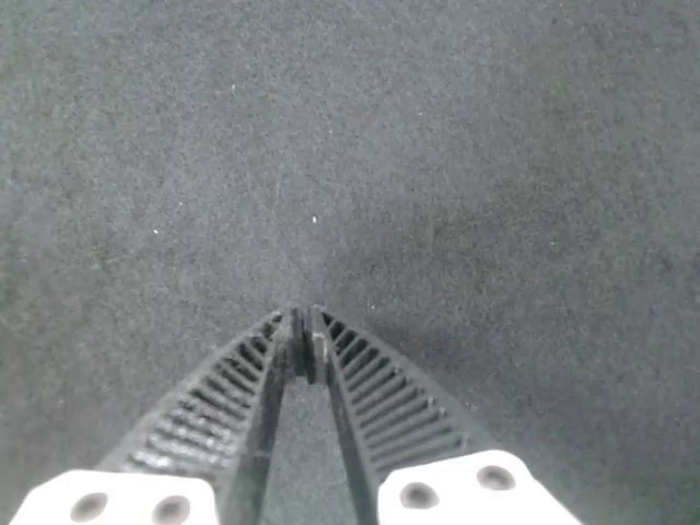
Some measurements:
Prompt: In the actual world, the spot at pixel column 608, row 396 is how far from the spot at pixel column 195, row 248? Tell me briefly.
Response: Around 12.9 centimetres.

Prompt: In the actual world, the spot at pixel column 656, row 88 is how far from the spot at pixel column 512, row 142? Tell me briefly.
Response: Around 4.6 centimetres.

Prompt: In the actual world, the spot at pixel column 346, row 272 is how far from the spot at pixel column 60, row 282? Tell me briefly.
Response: Around 8.8 centimetres.

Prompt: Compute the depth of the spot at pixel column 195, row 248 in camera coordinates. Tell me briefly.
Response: Around 15.2 centimetres.

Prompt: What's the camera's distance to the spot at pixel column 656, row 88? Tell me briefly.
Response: Looks like 14.9 centimetres.

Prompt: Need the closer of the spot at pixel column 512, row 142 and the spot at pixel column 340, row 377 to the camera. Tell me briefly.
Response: The spot at pixel column 340, row 377 is nearer the lens.

